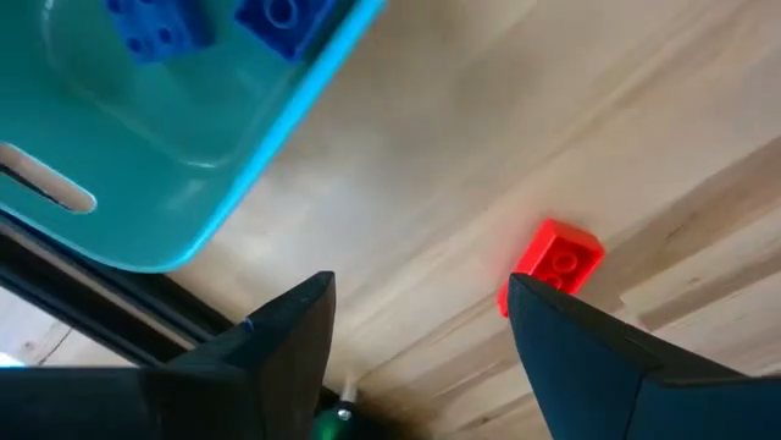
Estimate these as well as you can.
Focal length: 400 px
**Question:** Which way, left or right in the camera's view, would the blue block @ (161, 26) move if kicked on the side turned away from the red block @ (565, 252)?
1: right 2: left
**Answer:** 1

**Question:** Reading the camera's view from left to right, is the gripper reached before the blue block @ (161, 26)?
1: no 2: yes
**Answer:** 1

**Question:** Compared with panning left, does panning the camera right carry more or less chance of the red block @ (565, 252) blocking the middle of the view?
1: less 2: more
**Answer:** 2

